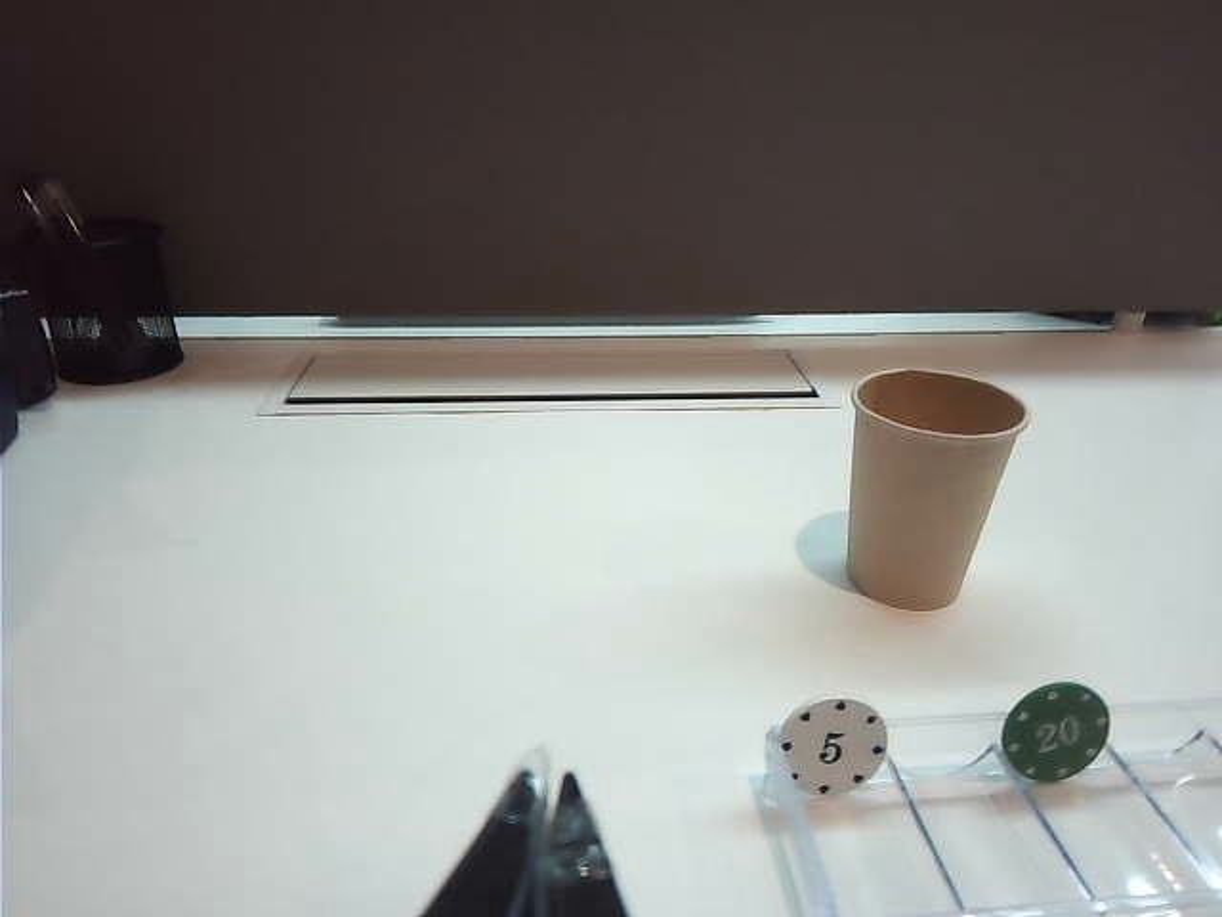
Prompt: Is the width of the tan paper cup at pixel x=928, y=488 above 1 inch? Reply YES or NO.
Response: YES

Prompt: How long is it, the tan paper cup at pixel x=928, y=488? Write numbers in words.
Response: Four inches

